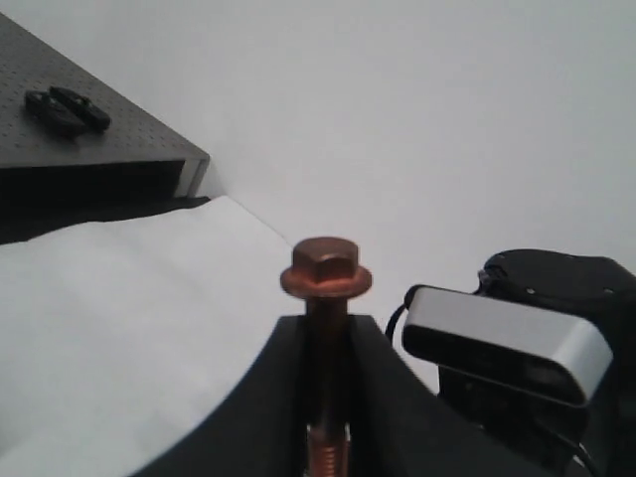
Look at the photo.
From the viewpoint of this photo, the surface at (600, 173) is 24.4 inches away.
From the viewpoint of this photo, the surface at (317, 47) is 29.0 inches away.
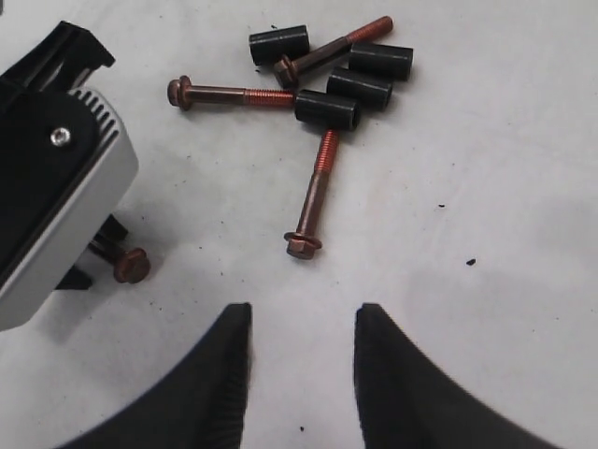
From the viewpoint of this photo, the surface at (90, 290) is 9.9 inches away.
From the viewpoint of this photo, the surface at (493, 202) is 9.2 inches away.
